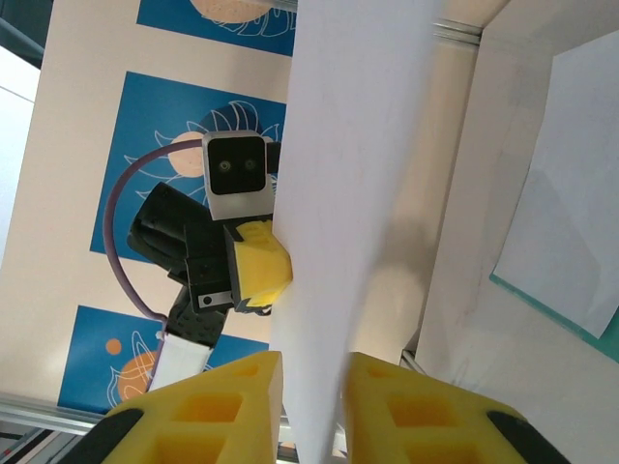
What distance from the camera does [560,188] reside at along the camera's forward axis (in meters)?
0.440

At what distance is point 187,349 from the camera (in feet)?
1.378

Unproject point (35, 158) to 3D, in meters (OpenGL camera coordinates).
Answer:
(-0.603, 0.164, -0.833)

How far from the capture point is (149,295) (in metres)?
0.832

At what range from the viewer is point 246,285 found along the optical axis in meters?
0.215

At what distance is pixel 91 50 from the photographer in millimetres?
826

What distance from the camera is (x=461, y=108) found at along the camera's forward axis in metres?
0.861

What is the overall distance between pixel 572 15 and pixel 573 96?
13.0 cm

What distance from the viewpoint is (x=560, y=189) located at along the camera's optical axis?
440 millimetres

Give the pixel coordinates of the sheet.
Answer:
(359, 192)

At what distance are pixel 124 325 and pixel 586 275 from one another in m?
0.857

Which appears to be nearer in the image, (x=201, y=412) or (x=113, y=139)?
(x=201, y=412)

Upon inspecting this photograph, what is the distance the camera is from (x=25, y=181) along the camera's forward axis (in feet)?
2.740

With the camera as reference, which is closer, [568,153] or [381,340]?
[568,153]

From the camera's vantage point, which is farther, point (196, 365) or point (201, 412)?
point (196, 365)

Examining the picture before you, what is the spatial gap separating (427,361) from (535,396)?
32.1cm

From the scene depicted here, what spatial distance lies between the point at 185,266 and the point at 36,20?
3.200 metres

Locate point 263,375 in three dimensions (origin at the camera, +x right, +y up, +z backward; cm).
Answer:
(-0.9, -2.9, -7.6)
